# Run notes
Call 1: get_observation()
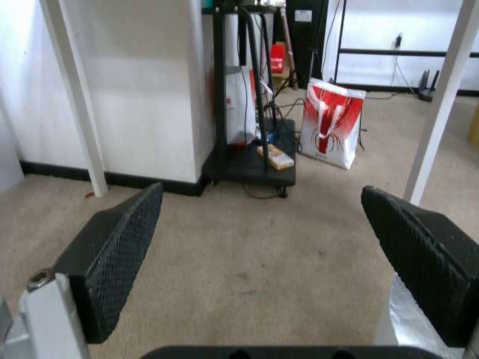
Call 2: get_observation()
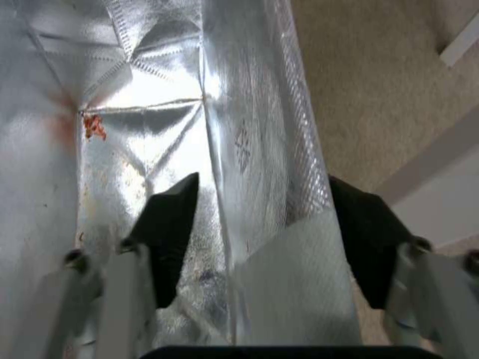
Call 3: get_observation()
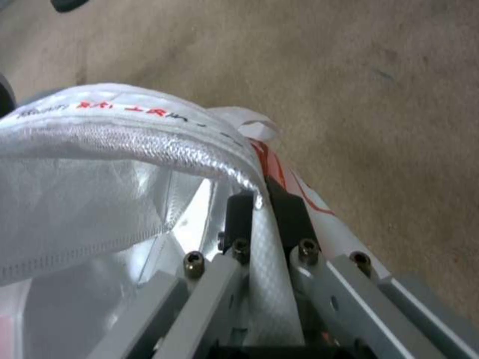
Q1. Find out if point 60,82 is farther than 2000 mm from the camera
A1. no

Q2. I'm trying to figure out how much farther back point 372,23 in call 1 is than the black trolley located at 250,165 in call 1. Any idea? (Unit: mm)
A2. 1339

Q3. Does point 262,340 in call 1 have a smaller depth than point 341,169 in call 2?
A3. no

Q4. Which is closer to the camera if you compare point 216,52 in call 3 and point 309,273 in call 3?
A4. point 309,273 in call 3

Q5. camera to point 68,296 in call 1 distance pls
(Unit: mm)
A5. 63

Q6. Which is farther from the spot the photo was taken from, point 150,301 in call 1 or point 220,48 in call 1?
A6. point 220,48 in call 1

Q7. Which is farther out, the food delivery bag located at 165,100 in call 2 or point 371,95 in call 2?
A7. point 371,95 in call 2

